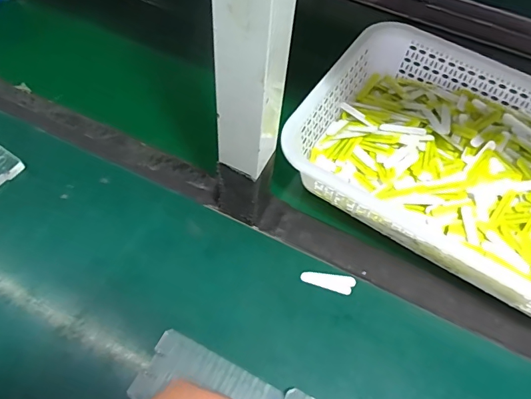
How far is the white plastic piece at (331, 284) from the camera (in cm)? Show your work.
Endpoints: (302, 272), (354, 287)
Physical span ≈ 5.5 cm
Apparent span = √((354 − 302)² + (287 − 272)²) = 54 px
Focal length ≈ 430 px
Distance = focal length × physical span / apparent span = 430 × 5.5 / 54 = 43.8 cm
